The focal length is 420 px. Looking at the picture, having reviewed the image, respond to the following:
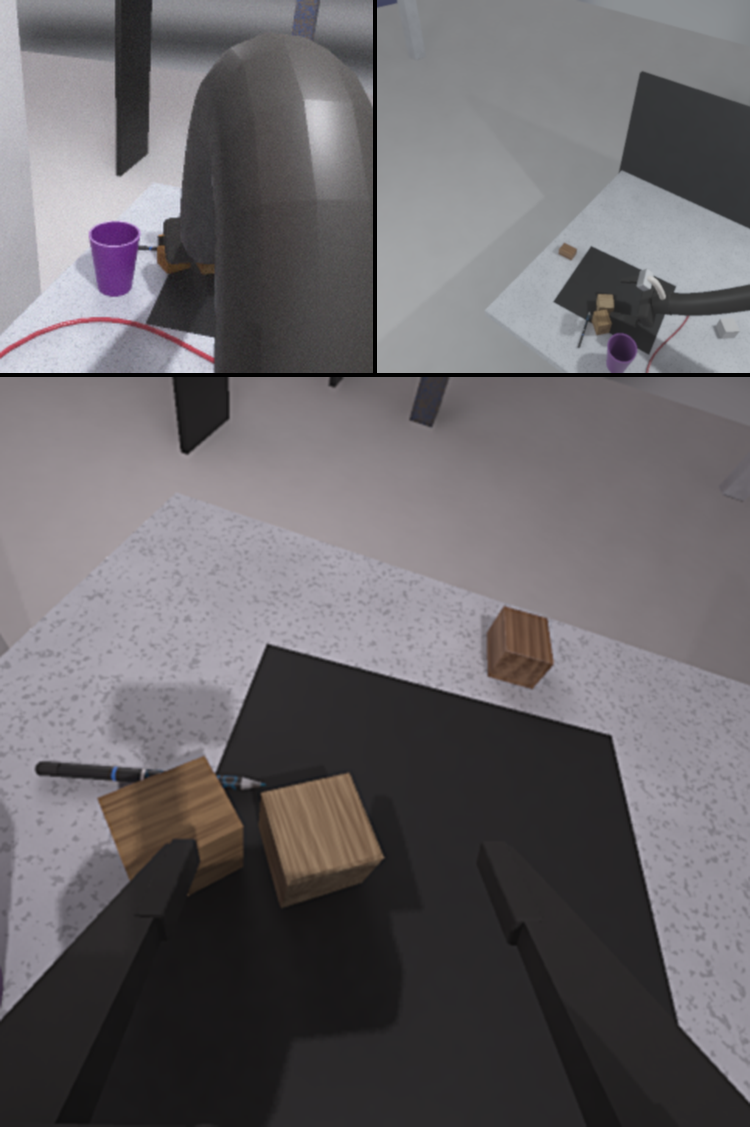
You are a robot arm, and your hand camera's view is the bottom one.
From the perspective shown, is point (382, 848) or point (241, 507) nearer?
point (382, 848)

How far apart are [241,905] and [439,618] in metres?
0.247

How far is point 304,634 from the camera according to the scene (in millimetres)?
280

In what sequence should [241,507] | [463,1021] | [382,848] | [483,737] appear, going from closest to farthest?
1. [463,1021]
2. [382,848]
3. [483,737]
4. [241,507]

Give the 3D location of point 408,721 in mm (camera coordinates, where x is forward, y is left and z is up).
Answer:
(262, -19, 18)

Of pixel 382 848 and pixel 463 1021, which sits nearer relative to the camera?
pixel 463 1021

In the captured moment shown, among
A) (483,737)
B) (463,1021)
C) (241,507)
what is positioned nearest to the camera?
(463,1021)

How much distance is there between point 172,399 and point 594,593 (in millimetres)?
1888

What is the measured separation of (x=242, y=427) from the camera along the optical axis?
5.609 ft

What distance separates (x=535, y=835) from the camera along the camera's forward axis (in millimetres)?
242

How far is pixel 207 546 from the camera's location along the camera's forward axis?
30.4cm

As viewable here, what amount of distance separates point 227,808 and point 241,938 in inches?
2.44

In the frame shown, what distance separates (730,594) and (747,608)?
8.6 centimetres

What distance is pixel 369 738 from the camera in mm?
247

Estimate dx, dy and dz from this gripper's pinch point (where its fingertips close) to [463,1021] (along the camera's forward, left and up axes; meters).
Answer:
(0.050, -0.048, -0.082)

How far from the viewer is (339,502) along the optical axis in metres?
1.571

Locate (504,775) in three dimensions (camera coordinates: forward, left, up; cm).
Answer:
(25.8, -7.5, -1.4)

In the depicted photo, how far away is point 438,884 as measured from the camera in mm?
211

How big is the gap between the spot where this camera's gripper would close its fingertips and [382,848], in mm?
84

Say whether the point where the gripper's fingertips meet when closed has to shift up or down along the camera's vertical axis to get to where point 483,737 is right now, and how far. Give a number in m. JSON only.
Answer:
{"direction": "up", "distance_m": 0.040}

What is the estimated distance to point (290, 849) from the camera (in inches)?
6.27

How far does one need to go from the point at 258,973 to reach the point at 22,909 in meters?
0.099

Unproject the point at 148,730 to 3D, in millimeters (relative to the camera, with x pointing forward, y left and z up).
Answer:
(213, 121, 11)

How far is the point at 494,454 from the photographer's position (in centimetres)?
214.4

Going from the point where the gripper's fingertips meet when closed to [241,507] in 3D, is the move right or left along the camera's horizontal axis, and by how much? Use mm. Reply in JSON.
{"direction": "left", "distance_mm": 450}

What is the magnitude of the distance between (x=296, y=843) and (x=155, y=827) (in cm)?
5.1
